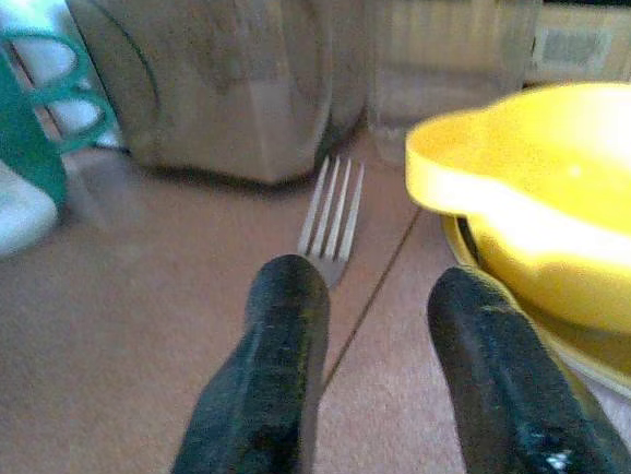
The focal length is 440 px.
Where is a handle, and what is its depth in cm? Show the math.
Location: (59, 90)
Endpoints: (27, 96), (88, 68)
Size in pixels = √((88 - 27)² + (96 - 68)²) = 67 px
Physical size ≈ 3.0 cm
Distance from the camera = focal length · physical size / size in pixels = 440 · 3.0 / 67 = 19.7 cm
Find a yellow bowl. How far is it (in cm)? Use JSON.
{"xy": [571, 179], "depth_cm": 19.8}
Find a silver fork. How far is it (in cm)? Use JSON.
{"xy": [319, 248], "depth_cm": 19.8}
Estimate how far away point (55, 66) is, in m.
0.215
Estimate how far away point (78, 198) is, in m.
0.237
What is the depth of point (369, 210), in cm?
21.7
